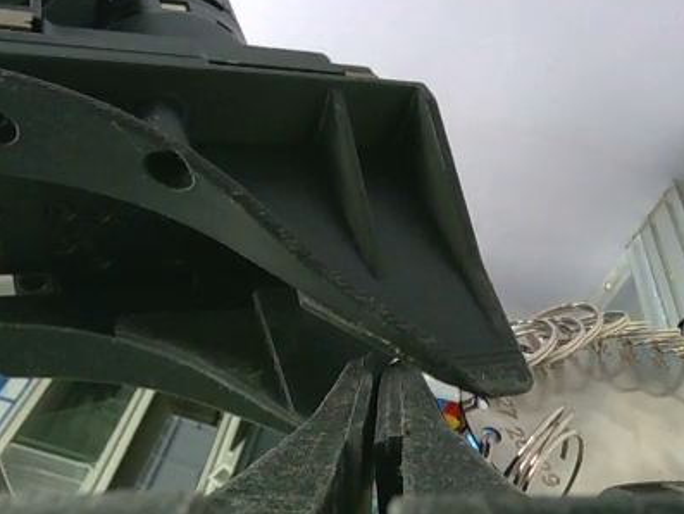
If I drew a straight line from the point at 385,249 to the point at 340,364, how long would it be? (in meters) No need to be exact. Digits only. 0.04
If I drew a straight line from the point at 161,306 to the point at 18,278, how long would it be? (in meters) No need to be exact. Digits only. 0.03
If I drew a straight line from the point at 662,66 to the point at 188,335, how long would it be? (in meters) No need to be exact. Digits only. 0.57
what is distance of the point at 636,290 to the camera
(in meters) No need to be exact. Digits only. 0.67
